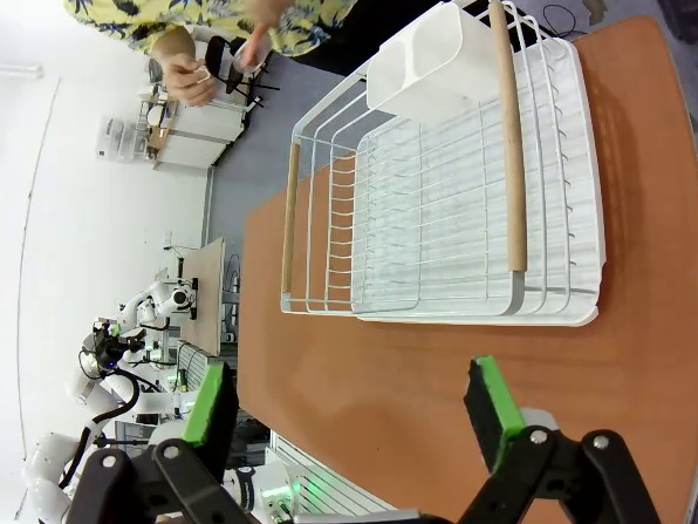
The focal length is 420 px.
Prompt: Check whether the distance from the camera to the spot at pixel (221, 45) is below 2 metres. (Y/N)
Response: N.

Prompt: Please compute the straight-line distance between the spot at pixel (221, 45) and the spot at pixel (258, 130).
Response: About 0.97 metres.

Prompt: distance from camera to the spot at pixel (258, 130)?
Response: Looks like 4.16 metres.

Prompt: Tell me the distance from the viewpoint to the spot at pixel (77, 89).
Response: Around 4.29 metres.

